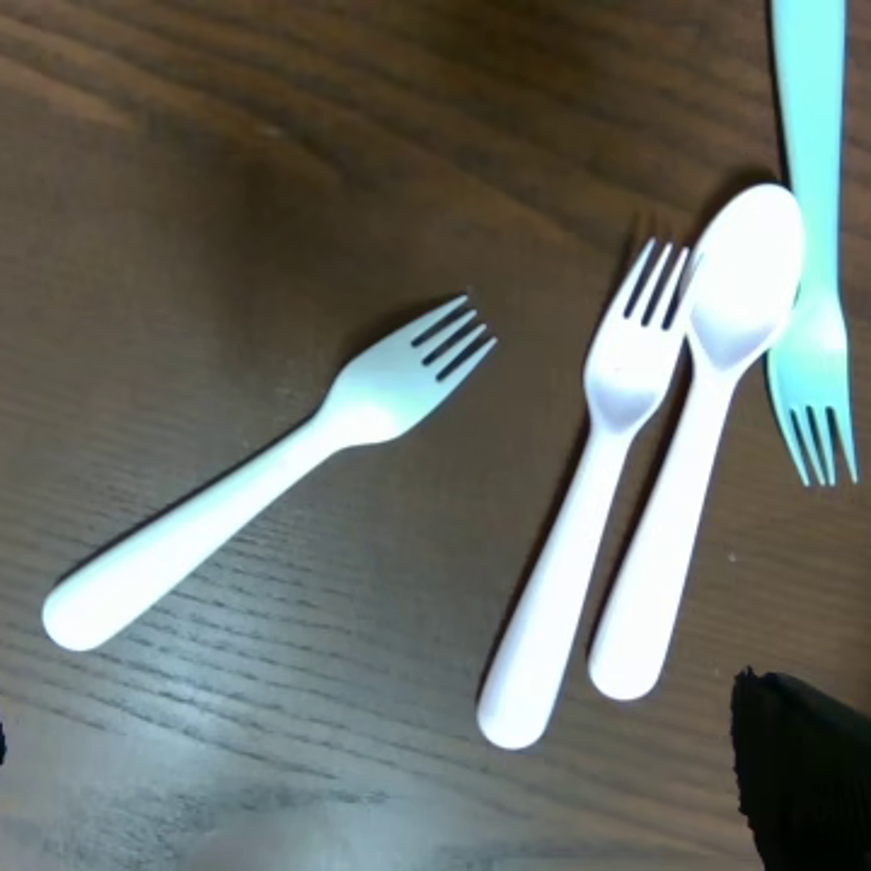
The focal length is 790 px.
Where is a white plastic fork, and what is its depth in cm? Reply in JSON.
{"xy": [632, 354], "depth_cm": 23.7}
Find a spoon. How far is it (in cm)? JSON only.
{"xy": [746, 257], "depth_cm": 23.1}
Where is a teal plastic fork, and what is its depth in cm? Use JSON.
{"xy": [811, 354], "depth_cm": 23.9}
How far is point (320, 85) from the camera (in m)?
0.228
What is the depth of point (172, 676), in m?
0.242
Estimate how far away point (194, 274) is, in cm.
23.1
